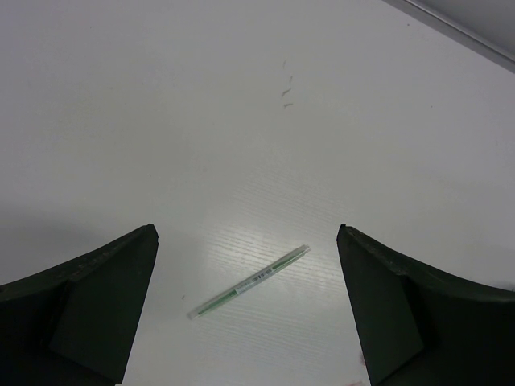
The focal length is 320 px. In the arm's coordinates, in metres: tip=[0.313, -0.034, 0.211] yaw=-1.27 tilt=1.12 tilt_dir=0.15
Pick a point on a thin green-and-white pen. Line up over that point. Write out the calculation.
Thin green-and-white pen: pixel (267, 273)
Where the gripper would land: (194, 252)
Offset right in the image ≈ 0.083 m
Offset up in the image ≈ -0.023 m
Image right, in the arm's axes = (cos(yaw), sin(yaw)) = (cos(-1.27), sin(-1.27)) = (0.296, -0.955)
Image up, in the arm's axes = (-sin(yaw), cos(yaw)) = (0.955, 0.296)
Move = offset right · image right + offset up · image up = 0.083 · (0.296, -0.955) + (-0.023) · (0.955, 0.296) = (0.003, -0.086) m
New position = tip + move = (0.313, -0.034) + (0.003, -0.086) = (0.316, -0.120) m
Length of the move = √(0.003² + (-0.086)²) = 0.086 m
Lined up already (within 0.02 m)? 0.086 ≥ 0.02, so no
